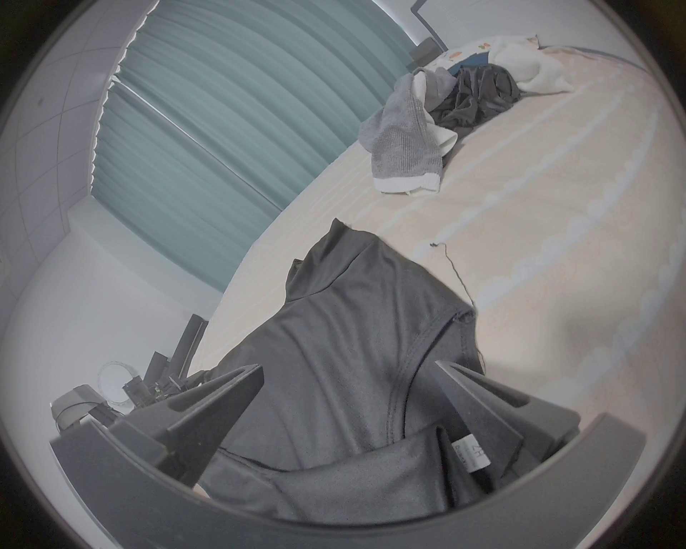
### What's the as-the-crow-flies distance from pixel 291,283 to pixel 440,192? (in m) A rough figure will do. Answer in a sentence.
From pixel 291,283 to pixel 440,192 it is 0.26 m.

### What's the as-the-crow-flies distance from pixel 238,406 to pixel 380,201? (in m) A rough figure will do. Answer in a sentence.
From pixel 238,406 to pixel 380,201 it is 0.31 m.

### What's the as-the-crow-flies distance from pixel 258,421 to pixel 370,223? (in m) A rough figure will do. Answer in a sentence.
From pixel 258,421 to pixel 370,223 it is 0.32 m.

